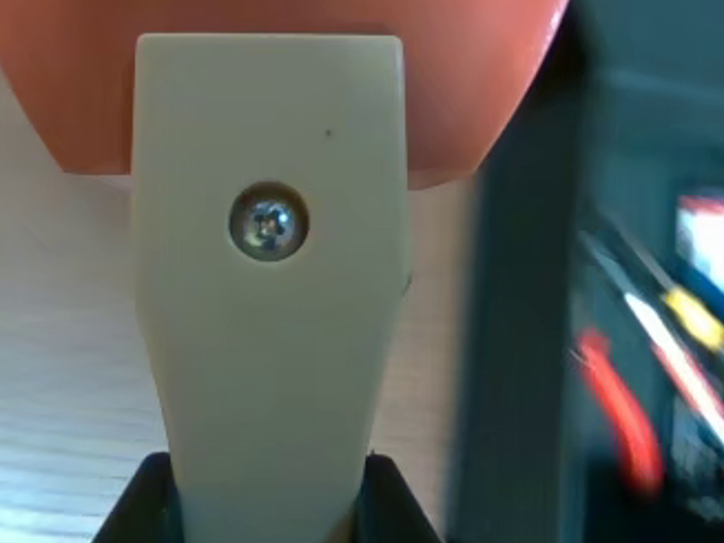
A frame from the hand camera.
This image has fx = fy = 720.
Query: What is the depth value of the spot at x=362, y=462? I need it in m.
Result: Its depth is about 0.079 m.
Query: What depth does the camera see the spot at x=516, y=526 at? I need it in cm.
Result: Somewhere near 26.5 cm.
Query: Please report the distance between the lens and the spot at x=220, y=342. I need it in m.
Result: Depth: 0.074 m.
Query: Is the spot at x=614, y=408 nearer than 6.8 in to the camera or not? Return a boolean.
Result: false
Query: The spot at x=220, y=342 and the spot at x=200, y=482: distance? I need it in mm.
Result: 16 mm or so.
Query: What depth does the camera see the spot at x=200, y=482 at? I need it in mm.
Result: Its depth is about 78 mm.
